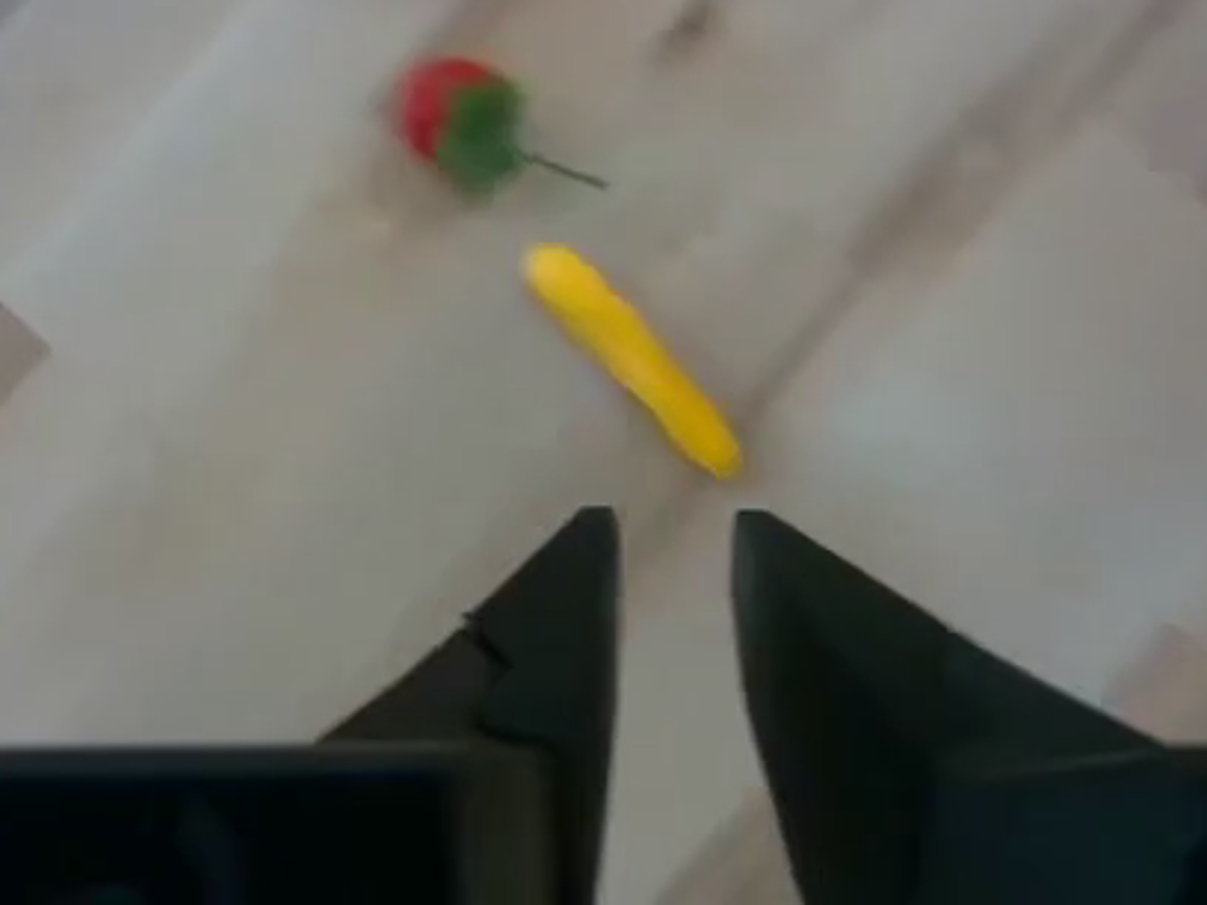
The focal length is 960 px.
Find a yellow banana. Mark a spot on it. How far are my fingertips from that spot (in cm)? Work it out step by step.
Where the fingertips would meet: pixel (676, 550), depth ≈ 11.0 cm
Yellow banana: pixel (602, 323), depth ≈ 22.1 cm
Forward = object depth - fingertip depth = 22.1 - 11.0 = 11.1 cm
Right of the fingertips ≈ -0.7 cm
Down from the fingertips ≈ -3.3 cm
Straight-line distance = √(forward² + right² + down²) = √(11.1² + (-0.7)² + (-3.3)²) = 11.6 cm
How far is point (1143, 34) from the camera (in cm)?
22.5
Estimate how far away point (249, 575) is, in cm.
23.2
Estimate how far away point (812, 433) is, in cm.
22.4
